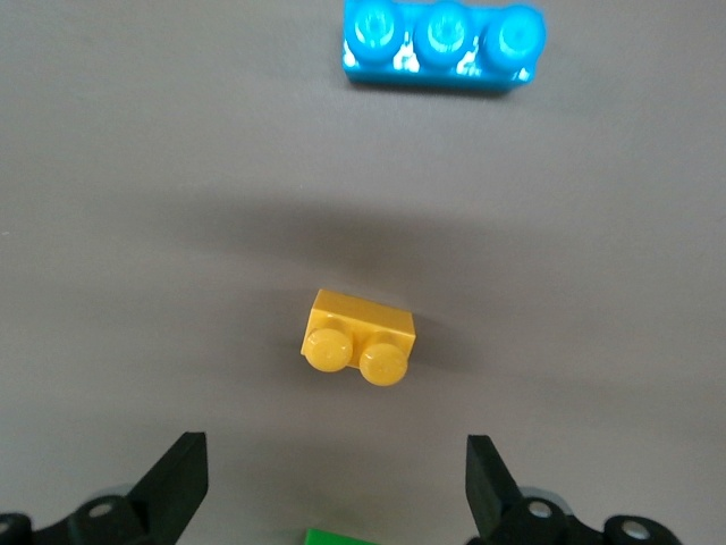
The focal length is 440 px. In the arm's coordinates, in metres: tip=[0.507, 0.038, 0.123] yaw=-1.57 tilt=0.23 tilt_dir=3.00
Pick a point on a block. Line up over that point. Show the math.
Block: pixel (366, 335)
Spot straight below the gripper: (352, 341)
Error right in the picture ≈ 0.007 m
Error up in the picture ≈ -0.002 m
Picture right, in the arm's axes = (cos(yaw), sin(yaw)) = (cos(-1.57), sin(-1.57)) = (0.001, -1.000)
Picture up, in the arm's axes = (-sin(yaw), cos(yaw)) = (1.000, 0.001)
Move = error right × picture right + error up × picture up = 0.007 × (0.001, -1.000) + (-0.002) × (1.000, 0.001) = (-0.002, -0.007) m
Target = tip + move = (0.507, 0.038) + (-0.002, -0.007) = (0.505, 0.031) m
Distance to move = √((-0.002)² + (-0.007)²) = 0.007 m
Lined up before the move (within 0.02 m)? 0.007 < 0.02, so yes
